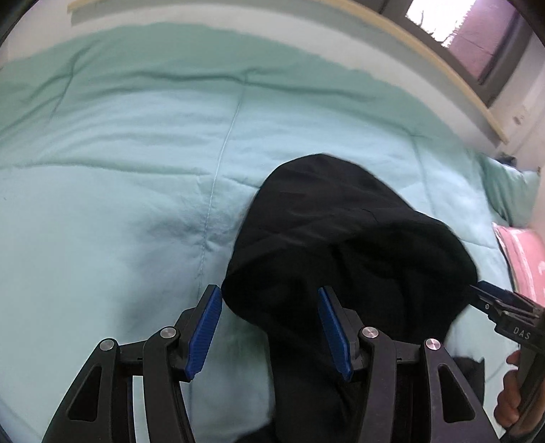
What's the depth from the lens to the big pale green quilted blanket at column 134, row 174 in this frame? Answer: 18 centimeters
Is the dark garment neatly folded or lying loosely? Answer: It is lying loosely, not neatly folded.
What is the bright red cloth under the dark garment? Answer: The cloth under the dark garment is pale green, not red, and looks like a blanket or bedcover.
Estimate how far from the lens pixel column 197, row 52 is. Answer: 27 centimeters
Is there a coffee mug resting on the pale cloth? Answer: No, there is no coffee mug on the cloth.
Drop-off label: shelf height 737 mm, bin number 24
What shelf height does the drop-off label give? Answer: 737 mm
